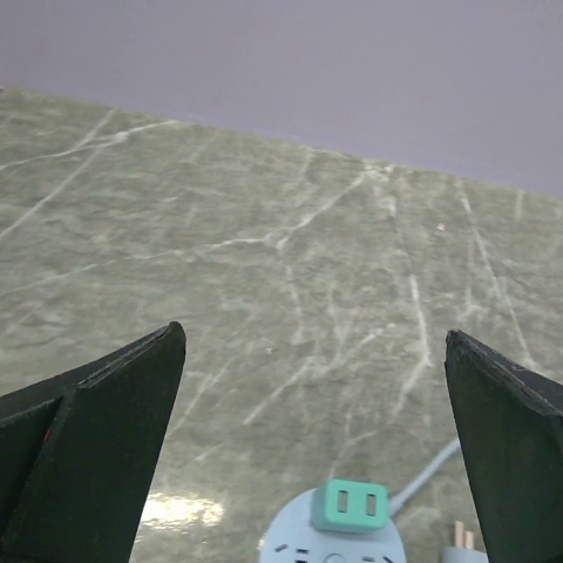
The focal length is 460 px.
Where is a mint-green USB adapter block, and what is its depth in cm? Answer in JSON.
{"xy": [352, 507], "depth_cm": 28.0}
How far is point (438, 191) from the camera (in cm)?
56.3
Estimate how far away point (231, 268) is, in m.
0.440
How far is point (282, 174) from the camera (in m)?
0.520
